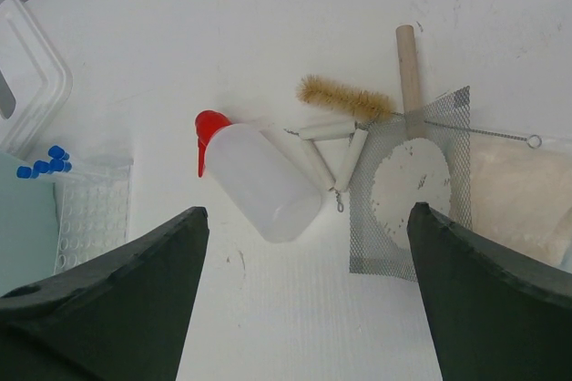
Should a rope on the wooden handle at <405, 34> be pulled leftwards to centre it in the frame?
yes

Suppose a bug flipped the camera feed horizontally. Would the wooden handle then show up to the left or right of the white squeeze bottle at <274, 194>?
left

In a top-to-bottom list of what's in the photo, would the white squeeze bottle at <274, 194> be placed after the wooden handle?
yes

